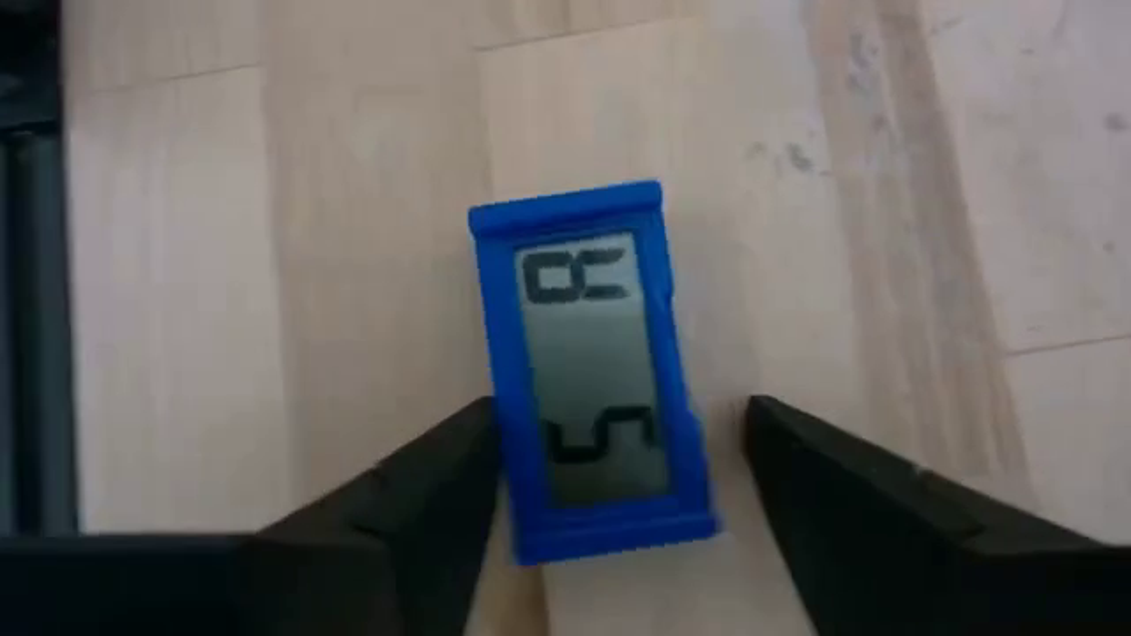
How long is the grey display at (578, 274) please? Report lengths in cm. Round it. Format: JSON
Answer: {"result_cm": 4}
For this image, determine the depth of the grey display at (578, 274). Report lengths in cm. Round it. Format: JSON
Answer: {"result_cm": 9}
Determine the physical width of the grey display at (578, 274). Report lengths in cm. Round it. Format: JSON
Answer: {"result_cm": 2}
